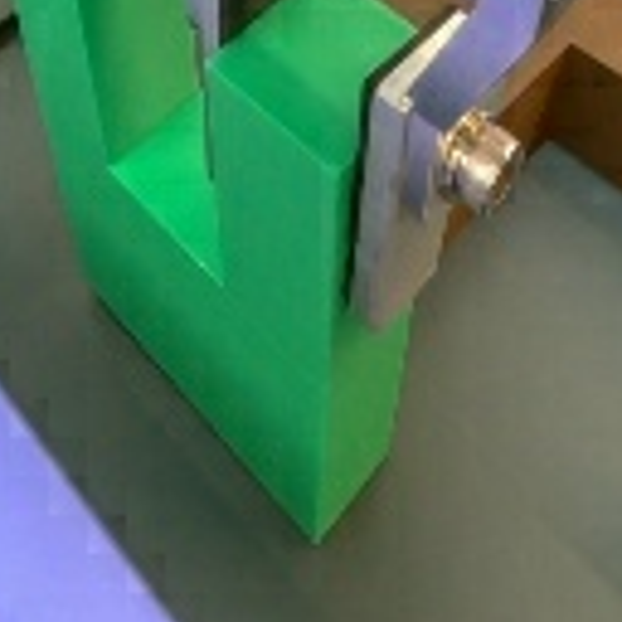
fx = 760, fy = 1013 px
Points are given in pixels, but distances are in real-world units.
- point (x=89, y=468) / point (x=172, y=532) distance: 2.9 centimetres.
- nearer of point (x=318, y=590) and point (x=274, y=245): Point (x=274, y=245).
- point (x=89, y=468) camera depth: 20.7 centimetres.
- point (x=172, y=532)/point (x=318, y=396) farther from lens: Point (x=172, y=532).
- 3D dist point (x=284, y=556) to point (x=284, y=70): 9.9 centimetres.
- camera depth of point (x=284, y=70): 13.6 centimetres.
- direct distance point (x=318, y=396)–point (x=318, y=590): 4.7 centimetres.
